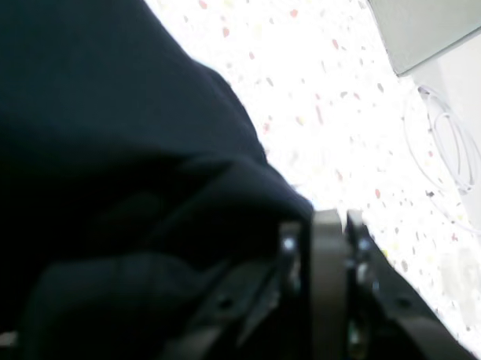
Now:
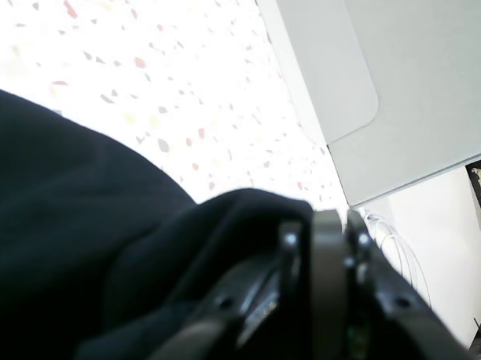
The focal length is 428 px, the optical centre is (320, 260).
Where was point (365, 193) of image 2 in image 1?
[412, 57]
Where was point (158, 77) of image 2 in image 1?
out of view
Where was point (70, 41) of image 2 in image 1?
out of view
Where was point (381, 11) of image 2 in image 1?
out of view
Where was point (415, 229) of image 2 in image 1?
[473, 110]
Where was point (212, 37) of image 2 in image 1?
out of view
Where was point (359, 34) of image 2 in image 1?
out of view
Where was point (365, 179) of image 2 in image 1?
[415, 37]
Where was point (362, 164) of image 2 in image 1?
[411, 17]
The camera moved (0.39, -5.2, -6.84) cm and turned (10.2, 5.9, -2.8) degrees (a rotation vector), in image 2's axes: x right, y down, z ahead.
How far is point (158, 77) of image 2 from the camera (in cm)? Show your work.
In image 1: out of view, so can't triangulate
Estimated depth ≈ 42.4 cm
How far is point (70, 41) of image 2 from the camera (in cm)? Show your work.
In image 1: out of view, so can't triangulate
Estimated depth ≈ 35.6 cm
